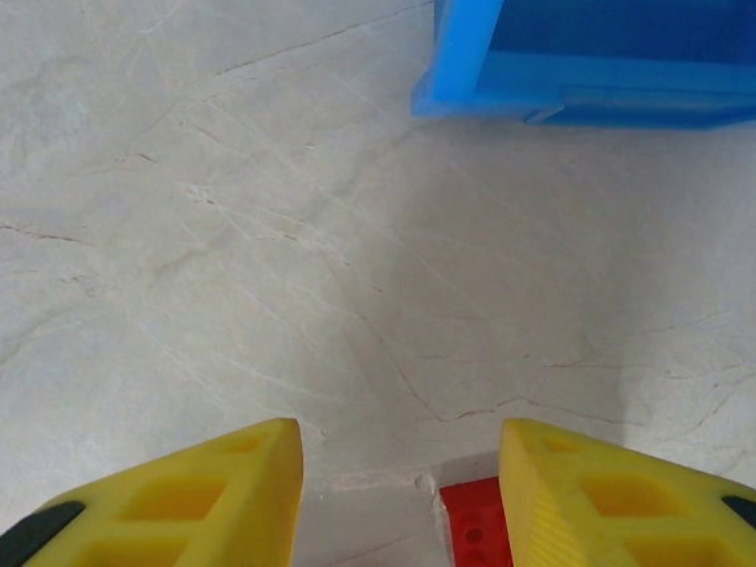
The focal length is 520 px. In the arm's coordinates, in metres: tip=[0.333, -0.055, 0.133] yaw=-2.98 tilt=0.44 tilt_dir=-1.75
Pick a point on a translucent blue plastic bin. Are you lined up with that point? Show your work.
Translucent blue plastic bin: at (637, 29)
Where the gripper would land: (353, 329)
Error right in the picture ~ 0.116 m
Error up in the picture ~ 0.119 m
Picture right, in the arm's axes = (cos(yaw), sin(yaw)) = (cos(-2.98), sin(-2.98)) = (-0.987, -0.161)
Picture up, in the arm's axes = (-sin(yaw), cos(yaw)) = (0.161, -0.987)
Move = error right * picture right + error up * picture up = 0.116 * (-0.987, -0.161) + 0.119 * (0.161, -0.987) = (-0.095, -0.136) m
Goal = tip + move = (0.333, -0.055) + (-0.095, -0.136) = (0.238, -0.191) m
Length of the move = sqrt((-0.095)**2 + (-0.136)**2) = 0.166 m
Lined up (within 0.02 m)? 0.166 >= 0.02, so no
